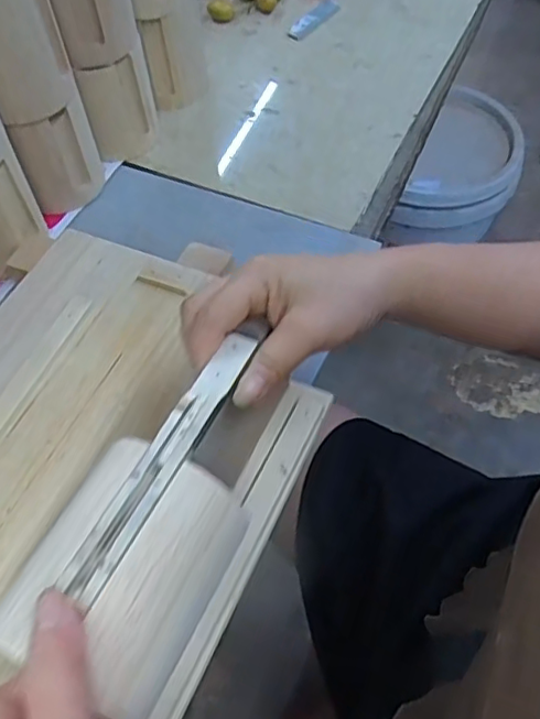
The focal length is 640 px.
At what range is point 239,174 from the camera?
0.58 m

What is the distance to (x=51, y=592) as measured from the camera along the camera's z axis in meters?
0.25

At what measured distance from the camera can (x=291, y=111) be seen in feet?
2.02

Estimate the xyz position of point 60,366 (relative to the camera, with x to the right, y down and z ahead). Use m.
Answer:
(-0.144, 0.004, 0.438)

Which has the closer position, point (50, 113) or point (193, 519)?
point (193, 519)

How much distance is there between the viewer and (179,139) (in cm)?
60.1

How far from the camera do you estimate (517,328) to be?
357 millimetres

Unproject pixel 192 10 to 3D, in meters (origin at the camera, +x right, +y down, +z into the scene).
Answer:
(-0.075, -0.337, 0.594)

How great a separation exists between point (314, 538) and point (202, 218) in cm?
29.0

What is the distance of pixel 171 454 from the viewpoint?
0.971ft

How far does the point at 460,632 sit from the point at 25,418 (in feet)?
0.96

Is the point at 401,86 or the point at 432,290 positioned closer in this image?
the point at 432,290

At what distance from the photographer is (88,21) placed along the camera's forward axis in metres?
0.48

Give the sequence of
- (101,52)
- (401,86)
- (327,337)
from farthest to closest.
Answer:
(401,86)
(101,52)
(327,337)

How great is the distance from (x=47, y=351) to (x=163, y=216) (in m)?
0.17

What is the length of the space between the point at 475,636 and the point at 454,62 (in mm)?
571

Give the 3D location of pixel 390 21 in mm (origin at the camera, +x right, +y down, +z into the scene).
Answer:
(133, -373, 683)

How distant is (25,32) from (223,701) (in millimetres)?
899

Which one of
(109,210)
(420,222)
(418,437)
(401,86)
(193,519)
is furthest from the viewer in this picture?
(418,437)

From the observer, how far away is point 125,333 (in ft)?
1.47

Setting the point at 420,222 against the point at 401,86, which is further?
the point at 420,222

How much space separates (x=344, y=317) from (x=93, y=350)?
200 millimetres

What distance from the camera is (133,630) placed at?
0.859 ft
